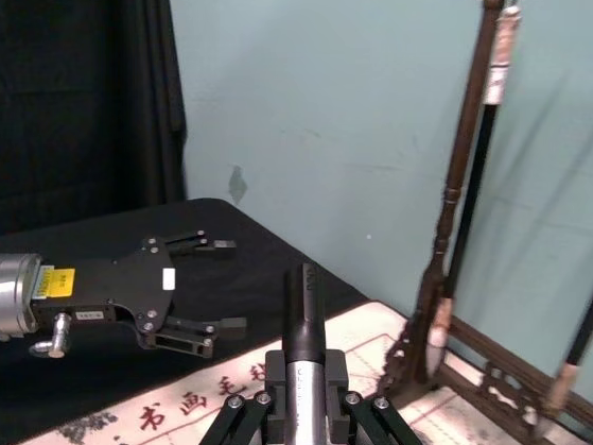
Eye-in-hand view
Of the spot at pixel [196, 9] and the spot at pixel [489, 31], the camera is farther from the spot at pixel [196, 9].
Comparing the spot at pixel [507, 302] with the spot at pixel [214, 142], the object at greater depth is the spot at pixel [214, 142].
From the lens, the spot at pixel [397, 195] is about 18.5 in away.
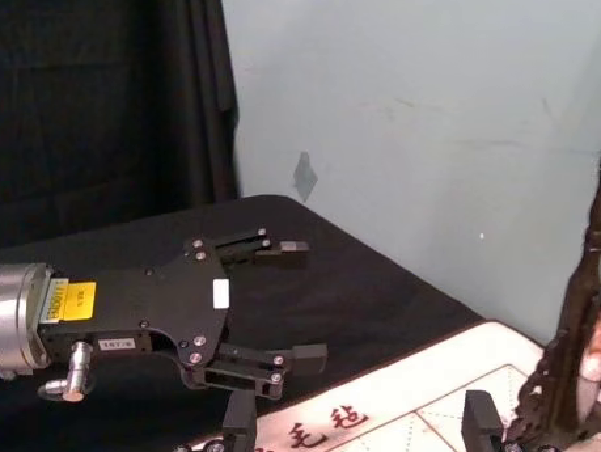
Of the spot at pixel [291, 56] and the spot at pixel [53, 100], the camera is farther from the spot at pixel [53, 100].
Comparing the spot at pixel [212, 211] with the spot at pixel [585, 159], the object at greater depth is the spot at pixel [212, 211].
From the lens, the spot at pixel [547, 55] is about 14.7 in away.
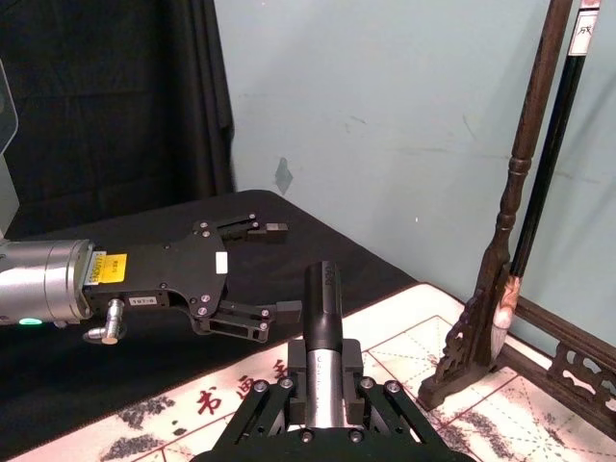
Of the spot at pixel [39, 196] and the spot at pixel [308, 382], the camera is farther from the spot at pixel [39, 196].
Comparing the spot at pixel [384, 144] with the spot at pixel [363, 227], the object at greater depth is the spot at pixel [363, 227].
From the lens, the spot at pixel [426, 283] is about 18.6 in away.
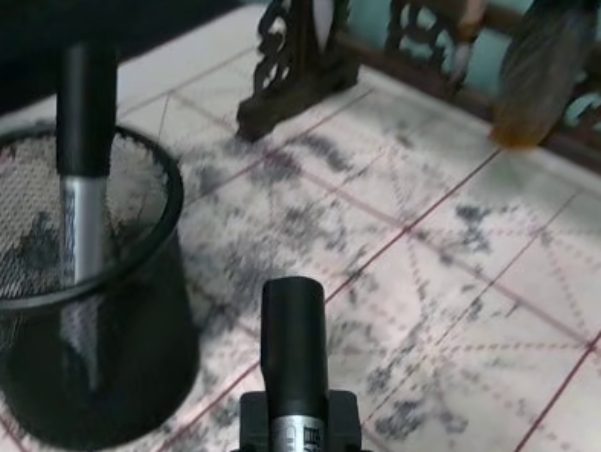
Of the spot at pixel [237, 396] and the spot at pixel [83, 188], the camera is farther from the spot at pixel [237, 396].
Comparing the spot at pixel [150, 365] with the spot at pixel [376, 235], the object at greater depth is the spot at pixel [376, 235].
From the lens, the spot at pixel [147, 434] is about 9.2 in away.
